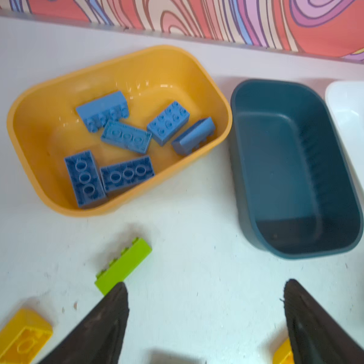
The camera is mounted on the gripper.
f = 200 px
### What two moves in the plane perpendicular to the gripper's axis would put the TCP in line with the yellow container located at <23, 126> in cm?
Left 20.1 centimeters, up 3.4 centimeters

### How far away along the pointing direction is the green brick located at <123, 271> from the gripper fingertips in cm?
9.8 centimeters

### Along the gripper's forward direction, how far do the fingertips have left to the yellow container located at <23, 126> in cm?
17.3 centimeters

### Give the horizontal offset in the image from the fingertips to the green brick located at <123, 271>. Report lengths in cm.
Left 8.7 centimeters

